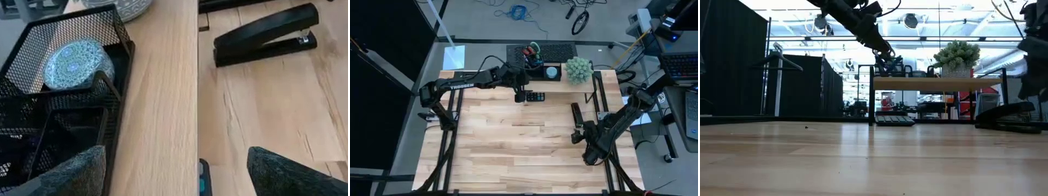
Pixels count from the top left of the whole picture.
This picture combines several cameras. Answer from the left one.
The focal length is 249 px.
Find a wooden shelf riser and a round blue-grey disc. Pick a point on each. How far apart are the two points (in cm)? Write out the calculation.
Wooden shelf riser: at (162, 89), depth ≈ 23.3 cm
Round blue-grey disc: at (76, 63), depth ≈ 22.1 cm
Offset in the image plane ≈ 8.0 cm
Depth offset = 23.3 − 22.1 = 1.2 cm
Distance = √(offset in the image plane² + depth offset²) = √(8.0² + 1.2²) = 8.1 cm
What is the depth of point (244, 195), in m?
0.301
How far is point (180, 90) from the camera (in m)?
0.227
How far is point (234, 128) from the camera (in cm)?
35.1
